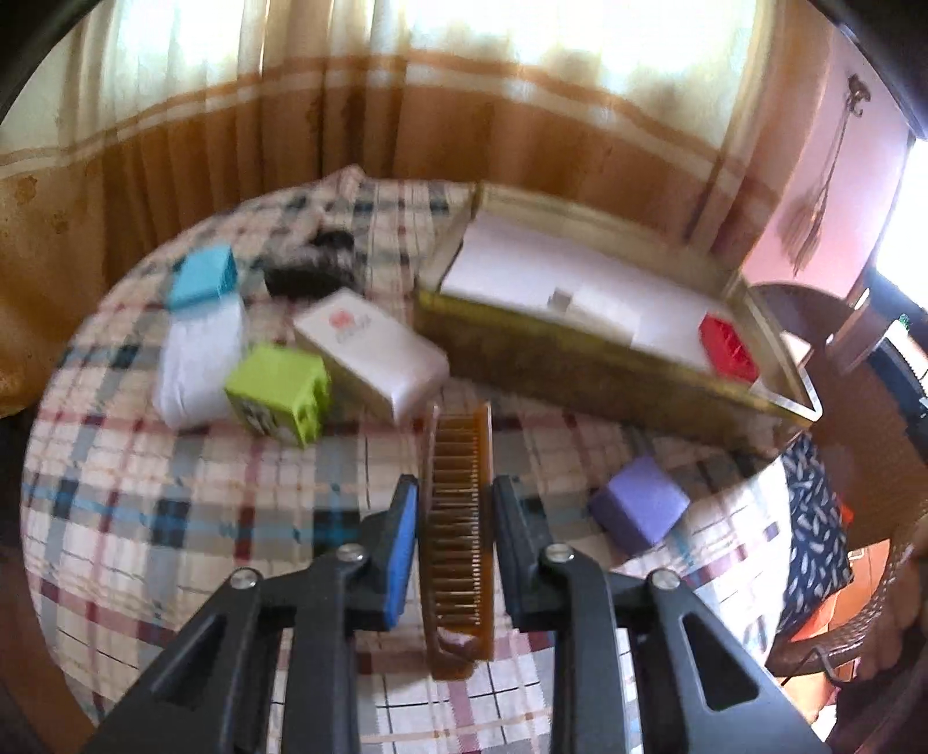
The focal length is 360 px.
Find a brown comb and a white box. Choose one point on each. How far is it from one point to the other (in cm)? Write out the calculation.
Brown comb: at (459, 533), depth ~ 10.2 cm
White box: at (371, 351), depth ~ 16.9 cm
Difference in the image plane ~ 7.6 cm
Depth difference = 16.9 - 10.2 = 6.7 cm
Total distance = sqrt(difference in the image plane**2 + depth difference**2) = sqrt(7.6**2 + 6.7**2) = 10.1 cm
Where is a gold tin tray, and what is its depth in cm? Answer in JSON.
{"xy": [556, 365], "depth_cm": 17.4}
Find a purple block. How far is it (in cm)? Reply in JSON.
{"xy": [641, 511], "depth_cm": 14.0}
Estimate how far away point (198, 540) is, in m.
0.12
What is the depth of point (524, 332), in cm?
16.3
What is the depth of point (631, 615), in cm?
6.2
